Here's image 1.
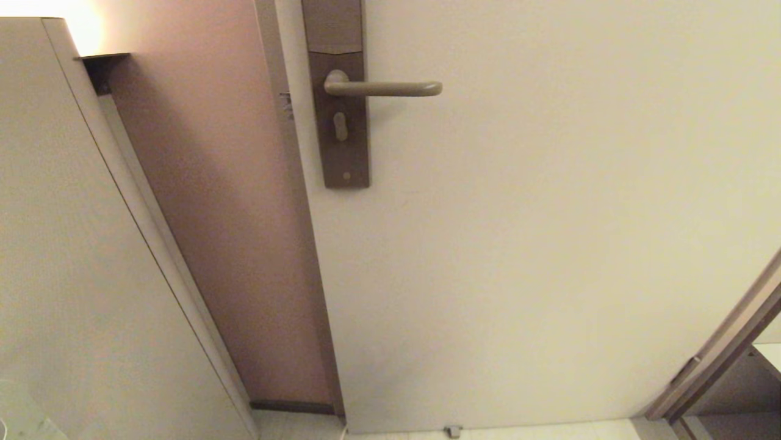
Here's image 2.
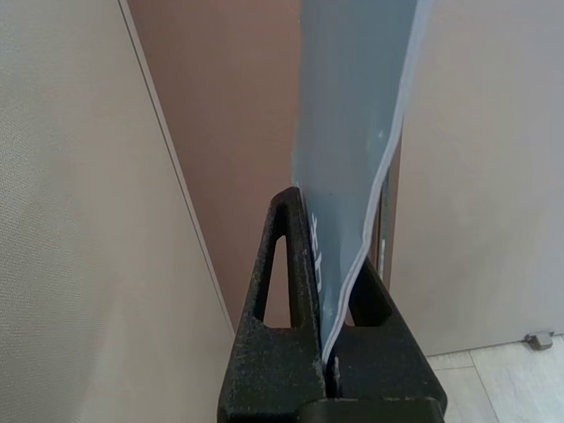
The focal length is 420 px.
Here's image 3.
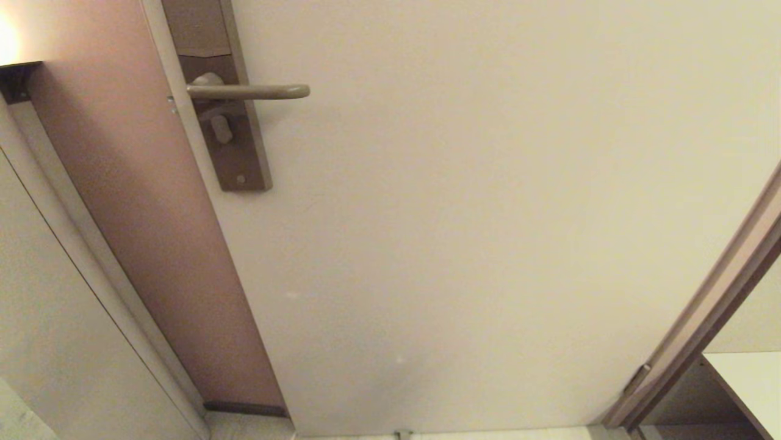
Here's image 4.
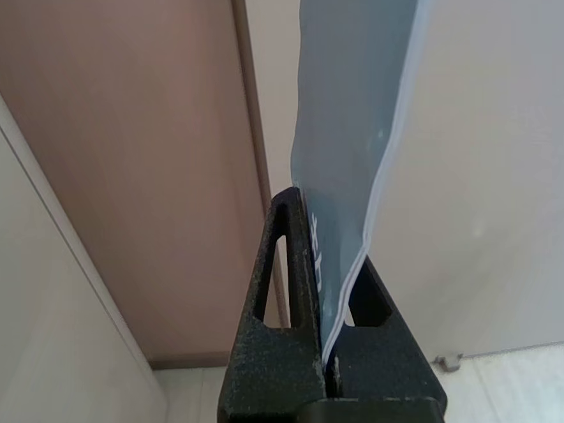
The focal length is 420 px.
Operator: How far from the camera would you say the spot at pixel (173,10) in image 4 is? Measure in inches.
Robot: 19.8
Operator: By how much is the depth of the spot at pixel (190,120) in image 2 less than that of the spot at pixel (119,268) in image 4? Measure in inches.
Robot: 6.4
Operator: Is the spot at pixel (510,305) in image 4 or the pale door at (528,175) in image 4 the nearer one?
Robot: pale door at (528,175) in image 4
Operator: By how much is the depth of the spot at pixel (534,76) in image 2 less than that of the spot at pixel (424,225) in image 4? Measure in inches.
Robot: 5.1
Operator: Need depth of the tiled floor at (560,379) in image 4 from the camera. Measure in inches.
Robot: 35.0
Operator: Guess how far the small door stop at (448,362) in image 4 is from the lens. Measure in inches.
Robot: 35.1
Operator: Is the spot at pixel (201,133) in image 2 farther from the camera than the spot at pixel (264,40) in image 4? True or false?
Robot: true
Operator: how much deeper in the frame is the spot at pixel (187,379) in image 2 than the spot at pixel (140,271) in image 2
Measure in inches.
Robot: 4.0
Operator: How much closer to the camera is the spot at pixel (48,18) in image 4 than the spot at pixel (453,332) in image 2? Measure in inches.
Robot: 13.4
